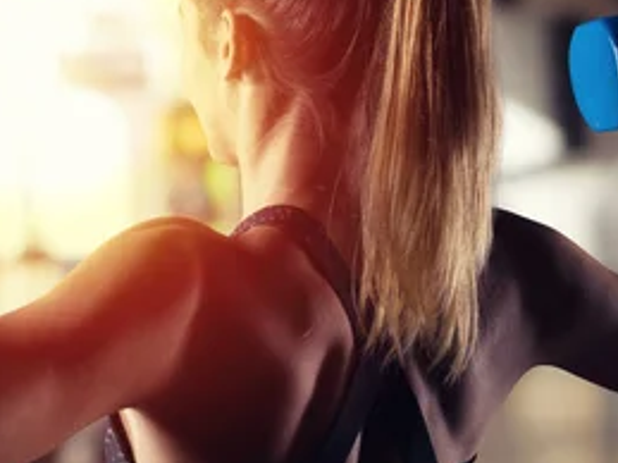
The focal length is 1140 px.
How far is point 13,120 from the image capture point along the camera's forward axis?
3719 mm

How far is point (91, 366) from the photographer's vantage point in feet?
2.08

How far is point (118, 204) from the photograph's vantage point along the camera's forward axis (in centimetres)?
409

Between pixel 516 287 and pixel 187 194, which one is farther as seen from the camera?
pixel 187 194

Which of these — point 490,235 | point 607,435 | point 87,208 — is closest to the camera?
point 490,235

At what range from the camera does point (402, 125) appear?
762mm

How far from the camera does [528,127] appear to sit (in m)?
2.13

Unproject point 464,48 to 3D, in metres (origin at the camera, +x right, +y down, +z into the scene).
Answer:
(0.10, -0.12, 0.77)

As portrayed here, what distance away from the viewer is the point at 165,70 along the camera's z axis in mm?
3618

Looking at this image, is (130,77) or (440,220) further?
(130,77)

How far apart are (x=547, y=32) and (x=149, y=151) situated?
2226mm

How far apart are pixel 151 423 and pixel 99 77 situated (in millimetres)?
2878

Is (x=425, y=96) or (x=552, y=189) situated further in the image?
(x=552, y=189)

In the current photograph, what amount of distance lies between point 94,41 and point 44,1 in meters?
0.21

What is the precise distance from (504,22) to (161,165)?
2088 mm

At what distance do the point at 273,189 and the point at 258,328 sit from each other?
12cm

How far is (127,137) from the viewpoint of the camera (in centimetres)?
412

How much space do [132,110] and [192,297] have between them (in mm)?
3474

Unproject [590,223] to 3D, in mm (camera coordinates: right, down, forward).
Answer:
(660, -22, 2795)

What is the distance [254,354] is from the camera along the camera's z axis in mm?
724

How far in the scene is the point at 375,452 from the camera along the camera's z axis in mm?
800

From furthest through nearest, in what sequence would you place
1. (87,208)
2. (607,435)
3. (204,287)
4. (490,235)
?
(87,208)
(607,435)
(490,235)
(204,287)

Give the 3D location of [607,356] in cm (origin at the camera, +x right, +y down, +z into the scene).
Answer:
(23, 10, 93)
